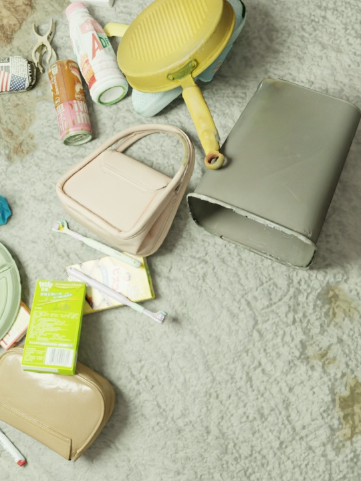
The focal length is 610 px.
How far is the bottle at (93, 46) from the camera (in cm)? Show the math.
Edges: (73, 2), (115, 103)
True span: about 19.7 cm
Span in pixels = sqrt((115 - 73)^2 + (103 - 2)^2) = 109 px
Distance = focal length * true span / span in pixels = 610 * 19.7 / 109 = 110.2 cm
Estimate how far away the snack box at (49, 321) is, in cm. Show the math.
Edges: (59, 280), (47, 372)
True span: about 15.1 cm
Span in pixels = sqrt((59 - 47)^2 + (372 - 280)^2) = 93 px
Distance = focal length * true span / span in pixels = 610 * 15.1 / 93 = 99.0 cm
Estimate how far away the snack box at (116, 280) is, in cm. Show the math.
Edges: (83, 304), (153, 288)
True span: about 12.3 cm
Span in pixels = sqrt((153 - 83)^2 + (304 - 288)^2) = 72 px
Distance = focal length * true span / span in pixels = 610 * 12.3 / 72 = 104.2 cm
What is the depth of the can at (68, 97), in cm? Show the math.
Edges: (61, 60), (78, 145)
True span: about 15.7 cm
Span in pixels = sqrt((78 - 61)^2 + (145 - 60)^2) = 87 px
Distance = focal length * true span / span in pixels = 610 * 15.7 / 87 = 110.1 cm
